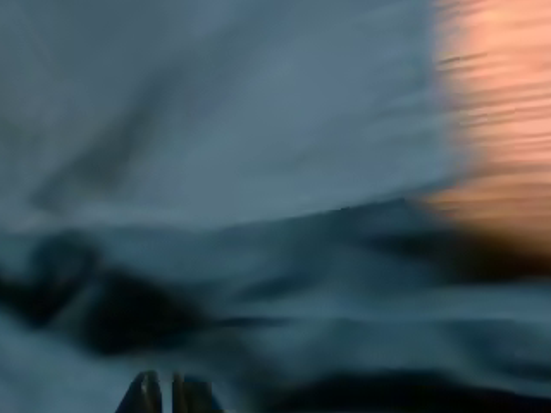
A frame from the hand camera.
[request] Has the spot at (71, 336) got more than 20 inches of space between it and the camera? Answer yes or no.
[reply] No.
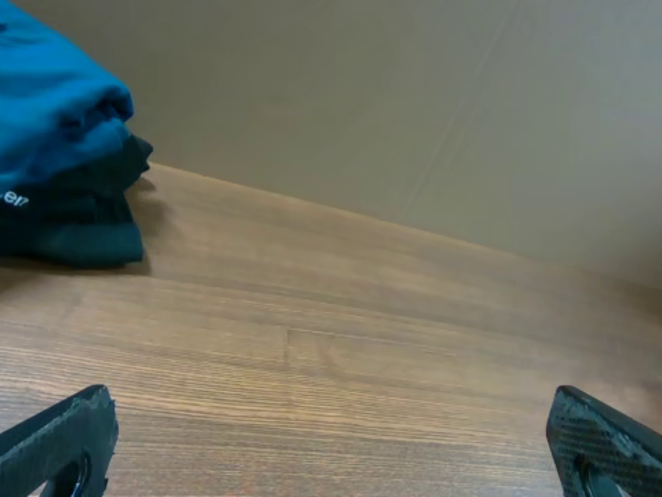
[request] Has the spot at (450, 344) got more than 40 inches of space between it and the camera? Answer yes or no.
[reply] No.
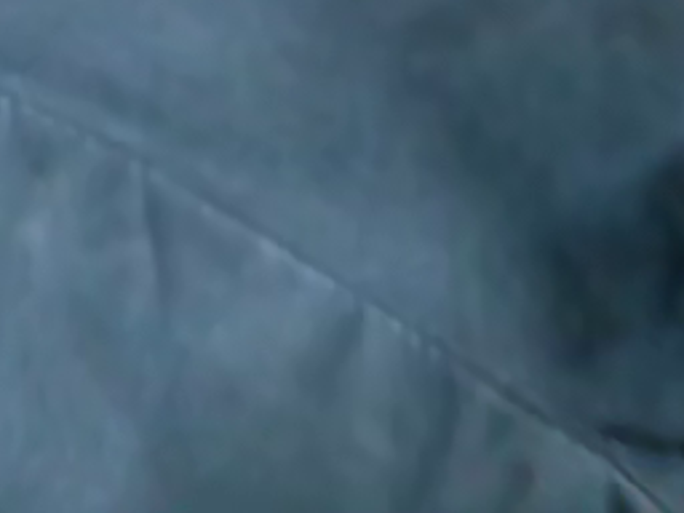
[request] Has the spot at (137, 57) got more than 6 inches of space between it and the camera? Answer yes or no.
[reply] No.
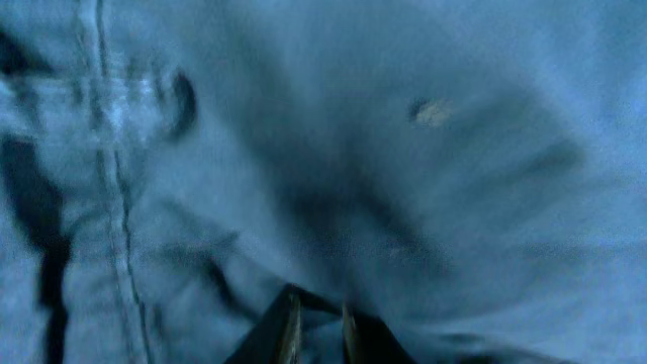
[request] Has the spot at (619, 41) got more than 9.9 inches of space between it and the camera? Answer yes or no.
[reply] No.
